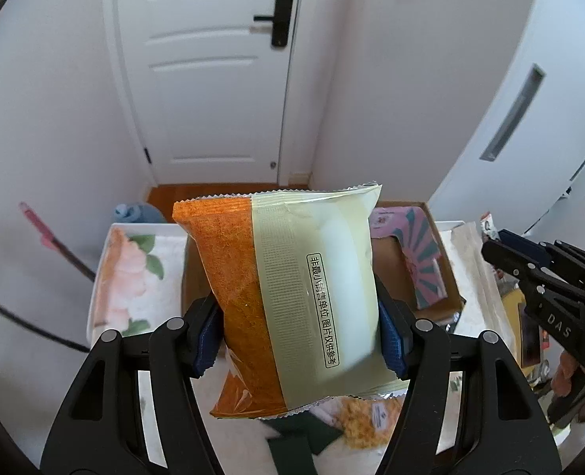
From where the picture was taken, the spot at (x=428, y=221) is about 302 millimeters away.
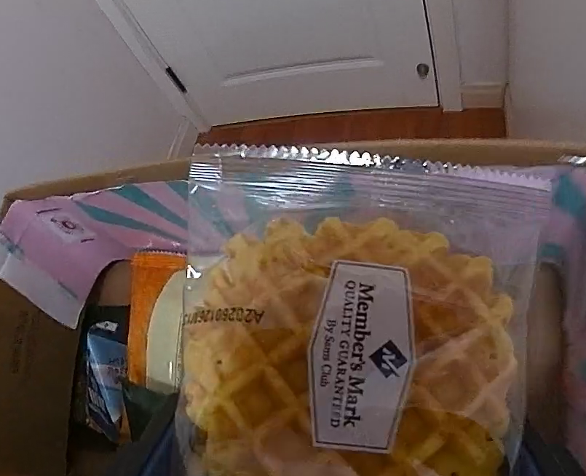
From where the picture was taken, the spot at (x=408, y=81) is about 1153 millimeters away.
